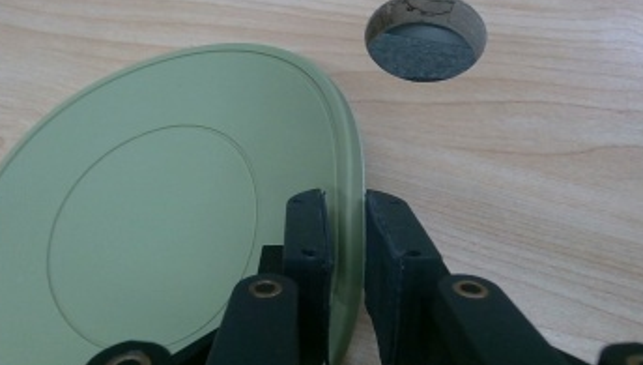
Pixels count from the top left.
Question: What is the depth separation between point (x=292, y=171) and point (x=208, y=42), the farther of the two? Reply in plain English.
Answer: Close to 0.052 meters.

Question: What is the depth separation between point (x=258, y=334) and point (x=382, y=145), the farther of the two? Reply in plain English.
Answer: Close to 0.097 meters.

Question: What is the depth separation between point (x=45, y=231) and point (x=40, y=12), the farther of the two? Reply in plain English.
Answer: Close to 0.062 meters.

